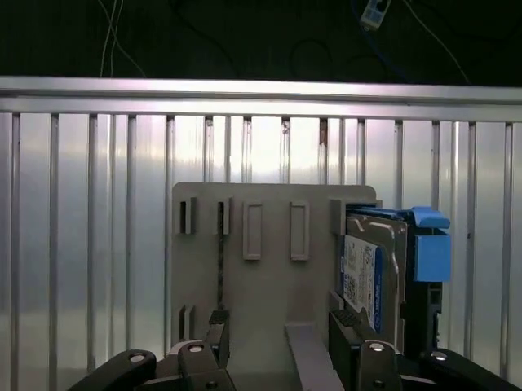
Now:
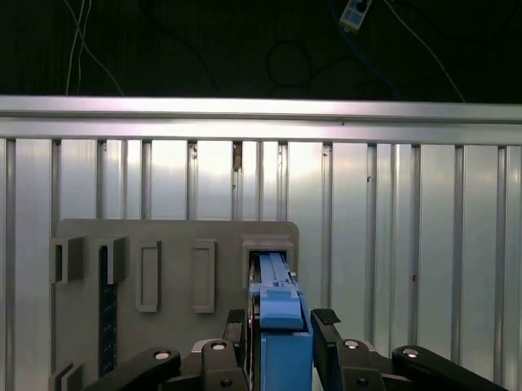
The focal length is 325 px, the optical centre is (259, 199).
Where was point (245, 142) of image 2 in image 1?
[329, 119]
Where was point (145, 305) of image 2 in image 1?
[251, 254]
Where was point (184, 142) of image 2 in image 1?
[279, 118]
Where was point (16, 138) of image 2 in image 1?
[137, 114]
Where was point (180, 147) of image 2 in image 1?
[276, 123]
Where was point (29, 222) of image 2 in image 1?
[147, 186]
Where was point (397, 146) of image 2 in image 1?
[457, 123]
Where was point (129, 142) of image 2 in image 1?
[232, 118]
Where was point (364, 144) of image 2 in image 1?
[430, 121]
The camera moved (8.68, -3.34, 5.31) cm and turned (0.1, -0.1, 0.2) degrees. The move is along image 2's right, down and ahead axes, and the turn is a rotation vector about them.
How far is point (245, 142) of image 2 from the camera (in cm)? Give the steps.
Same point in image 1: (329, 119)
Lens distortion: small
Without the rotation = (329, 119) rotated by (-0.1, 0.1, -0.2) degrees = (329, 119)
Disparity in x = 329 - 245 = 84 px
Pixels from centre = 329 - 259 = 70 px
Depth = (focal length * move right - pixels from centre * move ahead) / disparity = (325 * 8.68 - 70 * 5.31) / 84 = (2821 - 371.7) / 84 = 2449.3 / 84 = 29.2 cm
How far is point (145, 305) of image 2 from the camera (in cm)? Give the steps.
Same point in image 1: (251, 254)
Lens distortion: small
Without the rotation = (251, 254) rotated by (-0.1, 0.1, -0.2) degrees = (252, 255)
Disparity in x = 252 - 145 = 107 px
Pixels from centre = 252 - 259 = -7 px
Depth = (focal length * move right - pixels from centre * move ahead) / disparity = (325 * 8.68 - (-7) * 5.31) / 107 = (2821 - (-37.17)) / 107 = 2858.17 / 107 = 26.7 cm
